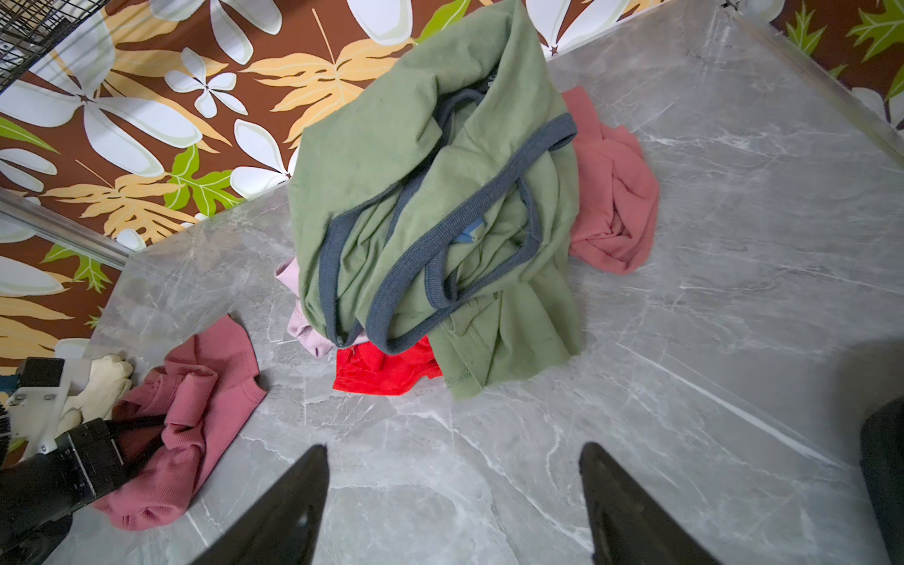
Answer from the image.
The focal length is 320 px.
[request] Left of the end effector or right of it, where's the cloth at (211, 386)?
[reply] left
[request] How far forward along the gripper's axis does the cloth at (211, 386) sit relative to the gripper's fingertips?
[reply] around 23.3 cm
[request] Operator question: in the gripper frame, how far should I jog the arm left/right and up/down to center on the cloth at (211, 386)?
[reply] left by 29.1 cm, then down by 19.5 cm
